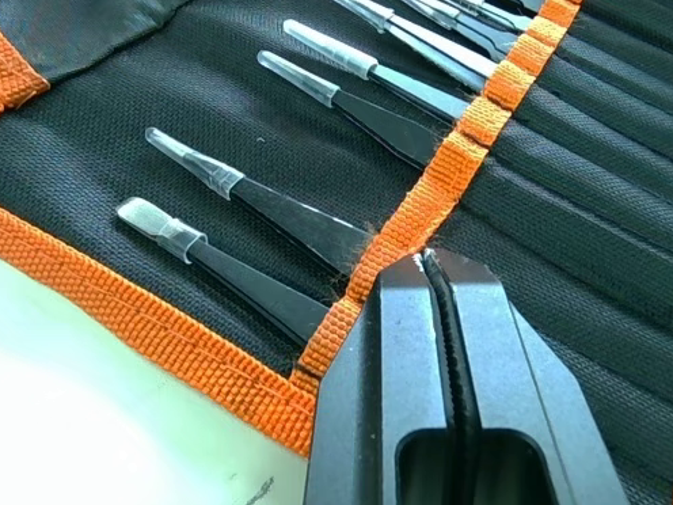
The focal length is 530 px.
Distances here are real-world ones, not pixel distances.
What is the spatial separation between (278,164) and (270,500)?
0.068 metres

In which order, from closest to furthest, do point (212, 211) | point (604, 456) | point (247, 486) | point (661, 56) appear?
point (604, 456)
point (247, 486)
point (212, 211)
point (661, 56)

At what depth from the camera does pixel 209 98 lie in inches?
5.06

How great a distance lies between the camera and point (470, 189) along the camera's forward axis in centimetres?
11.9

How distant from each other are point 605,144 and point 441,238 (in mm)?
49

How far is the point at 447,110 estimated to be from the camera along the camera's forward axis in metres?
0.126

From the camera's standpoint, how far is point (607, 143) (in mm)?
123

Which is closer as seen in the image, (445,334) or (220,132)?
(445,334)

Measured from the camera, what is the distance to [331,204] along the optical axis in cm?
11.8

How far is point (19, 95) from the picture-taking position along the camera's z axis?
119 mm

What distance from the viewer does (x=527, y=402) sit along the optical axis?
6.1 centimetres

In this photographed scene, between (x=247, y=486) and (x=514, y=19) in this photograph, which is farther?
(x=514, y=19)

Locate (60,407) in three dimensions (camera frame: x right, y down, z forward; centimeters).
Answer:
(-4.9, 2.8, 9.9)

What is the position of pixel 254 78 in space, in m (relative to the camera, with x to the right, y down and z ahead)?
(-0.020, -0.044, 0.134)

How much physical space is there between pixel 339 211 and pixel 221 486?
5.8cm

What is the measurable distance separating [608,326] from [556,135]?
0.048 meters

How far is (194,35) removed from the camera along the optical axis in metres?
0.139

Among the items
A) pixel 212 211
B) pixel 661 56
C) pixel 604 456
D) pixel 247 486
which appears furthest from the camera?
pixel 661 56

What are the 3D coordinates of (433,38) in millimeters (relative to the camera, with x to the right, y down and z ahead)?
(26, -56, 137)

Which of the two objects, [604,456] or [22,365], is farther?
[22,365]

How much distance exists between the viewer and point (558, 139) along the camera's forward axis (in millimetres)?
123

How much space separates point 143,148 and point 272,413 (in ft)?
0.215

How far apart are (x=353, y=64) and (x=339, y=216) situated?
0.042m
